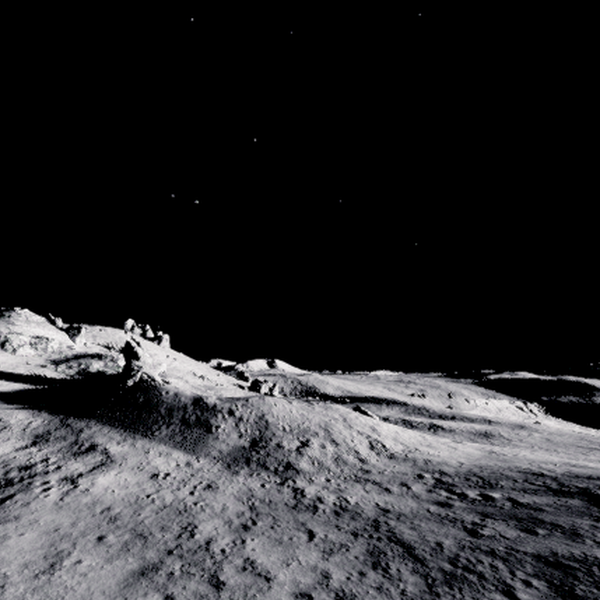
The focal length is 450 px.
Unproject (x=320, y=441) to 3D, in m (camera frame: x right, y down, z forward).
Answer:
(1.06, 8.26, 25.63)

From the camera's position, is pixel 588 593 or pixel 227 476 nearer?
pixel 588 593

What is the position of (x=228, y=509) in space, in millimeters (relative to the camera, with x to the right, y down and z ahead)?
(-2517, 7288, 14966)

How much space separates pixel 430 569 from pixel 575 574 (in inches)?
121

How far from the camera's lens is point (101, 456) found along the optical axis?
20.9 m

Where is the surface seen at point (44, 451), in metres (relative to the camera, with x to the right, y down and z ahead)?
(-12.93, 7.71, 21.19)

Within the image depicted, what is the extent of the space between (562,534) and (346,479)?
29.4 ft

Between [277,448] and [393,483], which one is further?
[277,448]

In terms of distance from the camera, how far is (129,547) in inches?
450

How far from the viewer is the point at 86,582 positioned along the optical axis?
9.42 metres

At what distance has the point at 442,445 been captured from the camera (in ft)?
97.9

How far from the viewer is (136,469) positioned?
19.3 m

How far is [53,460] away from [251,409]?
40.4ft

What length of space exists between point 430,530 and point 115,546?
29.5ft

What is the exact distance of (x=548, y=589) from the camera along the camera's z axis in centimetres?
974

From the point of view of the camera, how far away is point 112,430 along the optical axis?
24934mm

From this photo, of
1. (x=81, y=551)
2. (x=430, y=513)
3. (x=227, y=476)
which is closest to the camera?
(x=81, y=551)

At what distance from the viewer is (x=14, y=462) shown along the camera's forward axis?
1911 cm

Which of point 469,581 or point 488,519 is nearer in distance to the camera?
point 469,581

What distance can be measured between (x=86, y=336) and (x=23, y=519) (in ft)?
172

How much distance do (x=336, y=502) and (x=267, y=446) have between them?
314 inches

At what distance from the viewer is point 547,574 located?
34.1 feet

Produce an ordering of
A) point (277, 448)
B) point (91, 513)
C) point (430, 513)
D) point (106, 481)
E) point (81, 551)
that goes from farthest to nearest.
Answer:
point (277, 448) → point (106, 481) → point (430, 513) → point (91, 513) → point (81, 551)
